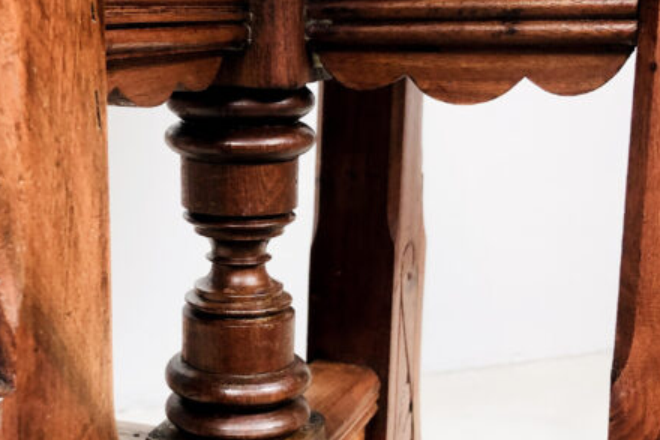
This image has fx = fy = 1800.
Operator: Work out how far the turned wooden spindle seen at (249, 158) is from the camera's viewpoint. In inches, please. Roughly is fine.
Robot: 28 inches
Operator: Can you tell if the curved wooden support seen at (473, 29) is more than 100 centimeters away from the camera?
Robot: nope
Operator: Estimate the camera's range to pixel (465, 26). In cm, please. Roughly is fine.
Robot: 63 centimeters
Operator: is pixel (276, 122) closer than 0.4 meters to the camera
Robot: nope
